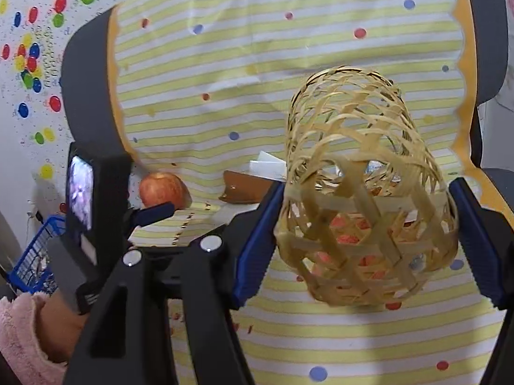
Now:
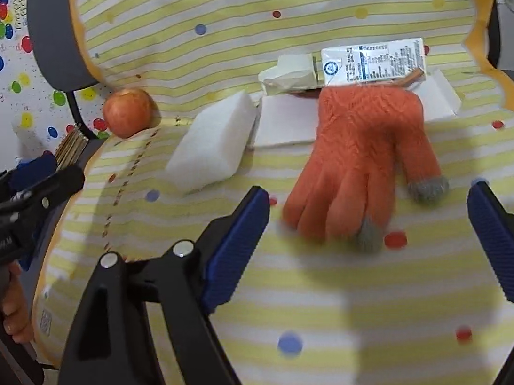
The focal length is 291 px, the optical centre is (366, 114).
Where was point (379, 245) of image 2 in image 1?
[381, 307]
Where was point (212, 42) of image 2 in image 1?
[243, 147]
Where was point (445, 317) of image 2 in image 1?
[428, 353]
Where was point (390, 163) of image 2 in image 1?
hidden
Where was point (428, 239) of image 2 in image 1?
[416, 302]
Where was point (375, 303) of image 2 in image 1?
[378, 345]
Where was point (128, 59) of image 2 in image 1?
[165, 150]
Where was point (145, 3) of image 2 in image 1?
[185, 107]
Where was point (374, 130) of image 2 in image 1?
hidden
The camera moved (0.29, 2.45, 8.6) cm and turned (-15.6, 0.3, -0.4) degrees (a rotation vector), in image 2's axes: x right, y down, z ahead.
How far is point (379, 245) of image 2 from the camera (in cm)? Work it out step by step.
Match in image 1: (381, 307)
Lens distortion: too large to triangulate
Depth ≈ 17.7 cm
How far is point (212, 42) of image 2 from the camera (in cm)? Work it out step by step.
Match in image 1: (243, 147)
Lens distortion: too large to triangulate
Depth ≈ 30.1 cm
